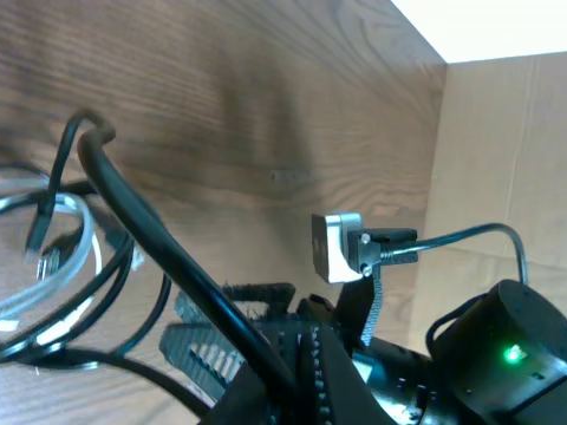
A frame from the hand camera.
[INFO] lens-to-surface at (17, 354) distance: 271 millimeters.
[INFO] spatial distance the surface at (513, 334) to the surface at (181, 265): 192 millimeters.
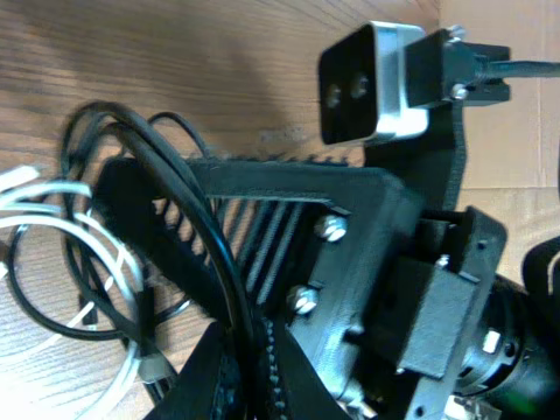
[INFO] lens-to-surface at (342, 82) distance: 146 millimeters.
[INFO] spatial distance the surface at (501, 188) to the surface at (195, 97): 653 millimeters.
